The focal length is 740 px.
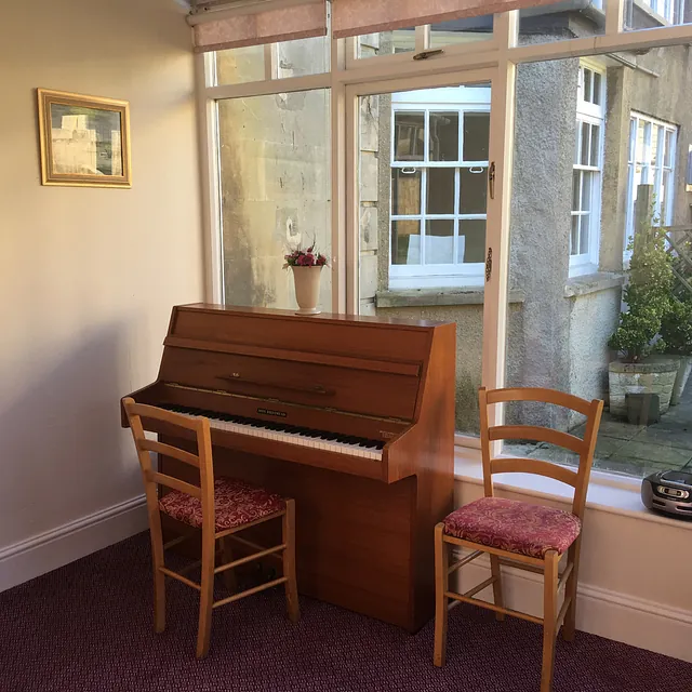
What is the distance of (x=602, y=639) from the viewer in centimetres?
277

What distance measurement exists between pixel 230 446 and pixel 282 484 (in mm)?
350

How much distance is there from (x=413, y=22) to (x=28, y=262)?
1.90 meters

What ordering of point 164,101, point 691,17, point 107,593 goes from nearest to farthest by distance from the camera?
point 691,17 < point 107,593 < point 164,101

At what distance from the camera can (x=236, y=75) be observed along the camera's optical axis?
388cm

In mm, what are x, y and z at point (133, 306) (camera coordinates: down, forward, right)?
(-194, 3658, -1045)

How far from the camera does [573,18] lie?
2.85 metres

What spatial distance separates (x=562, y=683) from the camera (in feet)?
8.24

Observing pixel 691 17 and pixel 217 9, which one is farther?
pixel 217 9

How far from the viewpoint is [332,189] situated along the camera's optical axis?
3582 mm

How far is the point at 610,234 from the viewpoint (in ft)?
9.68

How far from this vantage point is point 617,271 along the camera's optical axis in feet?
9.70

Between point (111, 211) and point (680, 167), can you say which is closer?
point (680, 167)

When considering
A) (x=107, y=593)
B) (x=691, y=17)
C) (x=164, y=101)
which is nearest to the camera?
(x=691, y=17)

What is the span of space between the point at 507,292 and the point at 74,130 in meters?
2.03

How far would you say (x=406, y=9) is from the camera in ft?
10.1

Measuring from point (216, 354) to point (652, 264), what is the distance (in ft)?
5.94

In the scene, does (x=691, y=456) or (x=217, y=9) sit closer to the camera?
(x=691, y=456)

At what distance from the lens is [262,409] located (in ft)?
9.87

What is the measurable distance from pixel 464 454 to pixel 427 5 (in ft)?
6.23

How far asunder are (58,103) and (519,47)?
1.95m

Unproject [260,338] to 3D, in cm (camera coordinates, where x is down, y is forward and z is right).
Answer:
(-3, 313, -36)

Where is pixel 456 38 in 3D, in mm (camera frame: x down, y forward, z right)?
(-1288, 3115, 464)
